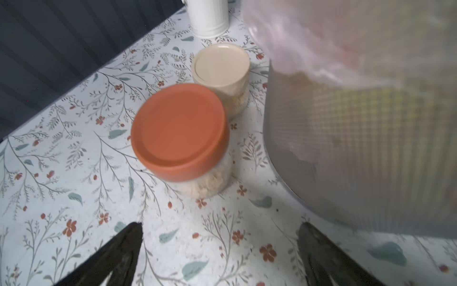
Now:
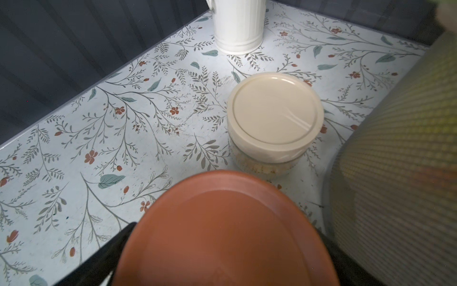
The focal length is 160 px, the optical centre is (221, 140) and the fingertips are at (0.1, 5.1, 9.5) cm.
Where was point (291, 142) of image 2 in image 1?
[230, 81]
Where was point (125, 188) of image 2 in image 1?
[128, 137]
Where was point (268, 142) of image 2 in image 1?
[216, 82]
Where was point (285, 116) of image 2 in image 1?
[227, 67]
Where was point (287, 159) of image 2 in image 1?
[230, 93]
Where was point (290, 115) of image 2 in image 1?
[230, 66]
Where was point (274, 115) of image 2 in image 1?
[220, 68]
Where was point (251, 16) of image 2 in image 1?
[215, 7]
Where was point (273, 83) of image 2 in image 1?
[221, 50]
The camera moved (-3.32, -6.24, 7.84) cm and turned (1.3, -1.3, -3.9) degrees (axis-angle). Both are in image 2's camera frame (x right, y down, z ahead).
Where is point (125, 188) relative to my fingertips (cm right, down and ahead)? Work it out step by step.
Match in image 1: (128, 137)
Lens distortion: small
With the camera's turn undone = (128, 137) rotated by (-1.3, 1.3, 3.9) degrees = (133, 135)
Disparity in y = 135 - 188 = -53 px
Pixels from centre = 135 - 140 = -5 px
Depth = (focal length * move down - pixels from centre * move ahead) / disparity = (160 * (-6.24) - (-5) * 7.84) / (-53) = (-998.4 - (-39.2)) / (-53) = -959.2 / (-53) = 18.1 cm
Right of the camera ≈ -10.8 cm
Down from the camera ≈ 5.1 cm
From the fingertips = (right, down, depth) - fingertips = (-10.8, 5.1, 18.1) - (0.1, 5.1, 9.5) = (-10.9, 0.0, 8.6) cm
Between the fingers? no
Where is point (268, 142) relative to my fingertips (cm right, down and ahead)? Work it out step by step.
Match in image 1: (216, 82)
Lens distortion: small, but non-square pixels can throw off triangulation
Depth by eye ≈ 11.9 cm
Right of the camera = (x - centre x) * depth / focal length = (268 - 221) * 11.9 / 160 = 3.5 cm
Down from the camera = (y - centre y) * depth / focal length = (142 - 140) * 11.9 / 160 = 0.1 cm
From the fingertips = (right, down, depth) - fingertips = (3.5, 0.1, 11.9) - (0.1, 5.1, 9.5) = (3.4, -5.0, 2.4) cm
Between the fingers? no
